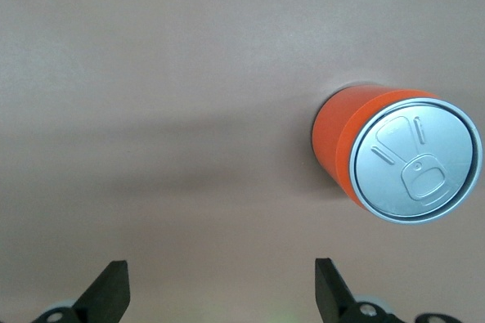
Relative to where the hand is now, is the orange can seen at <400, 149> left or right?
right
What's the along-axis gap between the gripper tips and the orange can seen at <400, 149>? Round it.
about 23 cm
